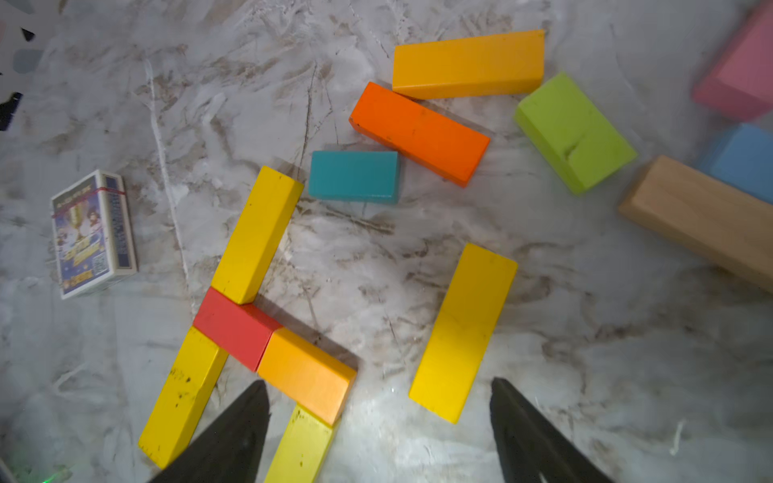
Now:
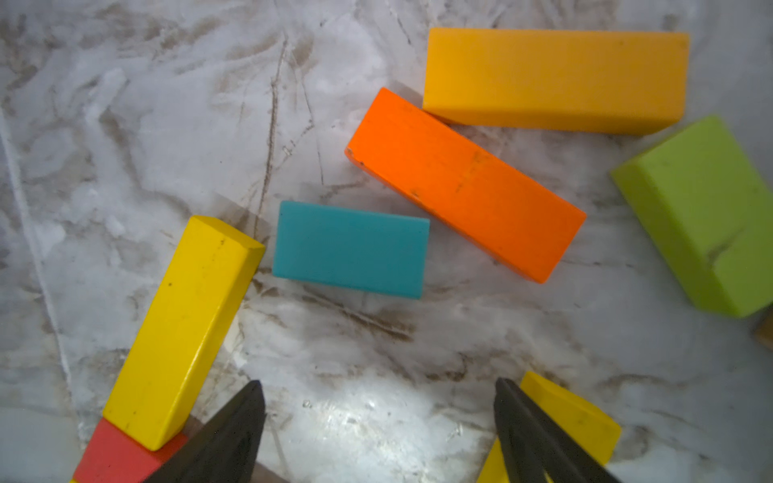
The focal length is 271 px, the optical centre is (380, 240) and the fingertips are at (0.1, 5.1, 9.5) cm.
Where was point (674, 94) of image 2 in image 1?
[537, 64]
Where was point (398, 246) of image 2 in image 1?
[379, 168]
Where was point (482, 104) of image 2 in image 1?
[427, 84]
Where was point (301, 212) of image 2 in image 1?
[323, 156]
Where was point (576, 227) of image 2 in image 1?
[485, 146]
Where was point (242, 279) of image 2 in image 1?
[290, 200]
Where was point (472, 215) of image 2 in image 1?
[422, 147]
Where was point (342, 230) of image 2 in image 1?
[347, 163]
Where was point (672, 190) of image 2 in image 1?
[540, 118]
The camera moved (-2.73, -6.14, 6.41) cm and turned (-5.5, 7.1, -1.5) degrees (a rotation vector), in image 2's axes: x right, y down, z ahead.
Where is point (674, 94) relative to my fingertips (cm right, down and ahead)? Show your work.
Same point in image 1: (537, 64)
Lens distortion: small
Without the rotation = (537, 64) rotated by (5.5, -7.1, 1.5) degrees = (508, 41)
Disparity in x = 508 - 674 = -166 px
Pixels from centre = 508 - 380 = 128 px
Depth = (focal length * move right - pixels from centre * move ahead) / disparity = (271 * (-2.73) - 128 * 6.41) / (-166) = (-739.83 - 820.48) / (-166) = -1560.31 / (-166) = 9.4 cm
Right of the camera ≈ 10.2 cm
Down from the camera ≈ -4.7 cm
Offset = (right, down, depth) - fingertips = (10.2, -4.7, 9.4) - (0.1, 5.1, 9.5) = (10.1, -9.8, -0.1) cm
Between the fingers? no
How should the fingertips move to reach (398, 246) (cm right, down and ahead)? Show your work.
Same point in image 1: (379, 168)
Lens distortion: small, but non-square pixels can throw off triangulation
Estimated depth ≈ 10.3 cm
Right of the camera = (x - centre x) * depth / focal length = (398 - 380) * 10.3 / 271 = 0.7 cm
Down from the camera = (y - centre y) * depth / focal length = (246 - 240) * 10.3 / 271 = 0.2 cm
Offset = (right, down, depth) - fingertips = (0.7, 0.2, 10.3) - (0.1, 5.1, 9.5) = (0.6, -4.9, 0.8) cm
Between the fingers? no
